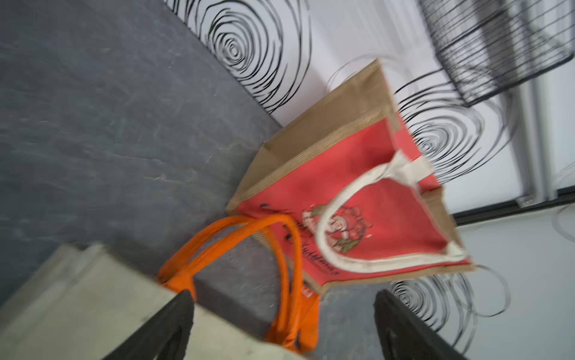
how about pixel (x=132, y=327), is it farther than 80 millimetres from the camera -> Yes.
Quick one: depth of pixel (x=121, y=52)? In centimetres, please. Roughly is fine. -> 27 centimetres from the camera.
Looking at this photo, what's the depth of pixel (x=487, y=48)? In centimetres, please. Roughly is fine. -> Roughly 35 centimetres from the viewpoint.
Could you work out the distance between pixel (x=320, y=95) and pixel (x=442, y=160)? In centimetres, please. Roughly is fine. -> I get 37 centimetres.
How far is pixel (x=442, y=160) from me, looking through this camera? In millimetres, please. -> 536 millimetres, roughly.
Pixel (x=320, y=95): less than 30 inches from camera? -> Yes.
